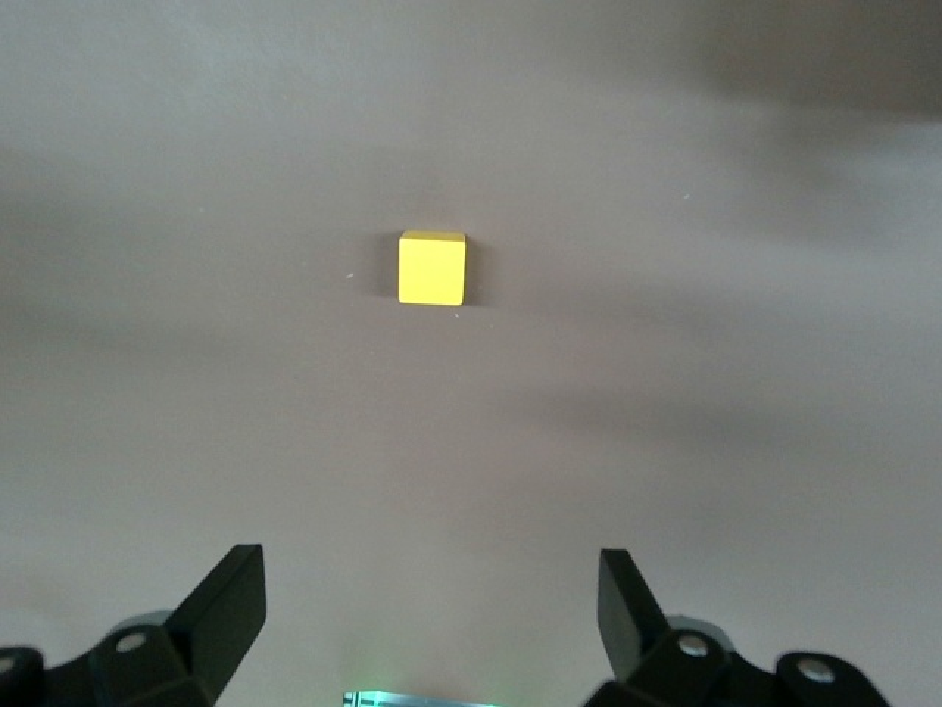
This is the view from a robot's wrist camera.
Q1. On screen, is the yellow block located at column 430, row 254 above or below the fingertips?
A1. above

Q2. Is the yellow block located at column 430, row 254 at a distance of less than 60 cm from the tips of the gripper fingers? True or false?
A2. true

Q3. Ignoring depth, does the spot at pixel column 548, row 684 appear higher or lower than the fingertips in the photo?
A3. lower

